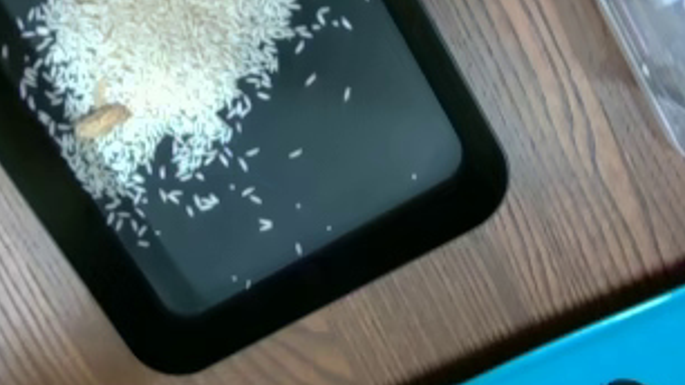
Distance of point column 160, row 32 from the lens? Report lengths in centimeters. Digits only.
32.2

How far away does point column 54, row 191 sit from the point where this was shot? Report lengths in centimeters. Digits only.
34.0

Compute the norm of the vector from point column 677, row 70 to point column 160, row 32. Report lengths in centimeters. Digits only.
23.2

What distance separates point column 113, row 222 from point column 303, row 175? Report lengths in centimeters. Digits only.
9.6

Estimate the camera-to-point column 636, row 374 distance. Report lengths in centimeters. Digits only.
39.0

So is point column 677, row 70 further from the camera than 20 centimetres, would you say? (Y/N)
Y

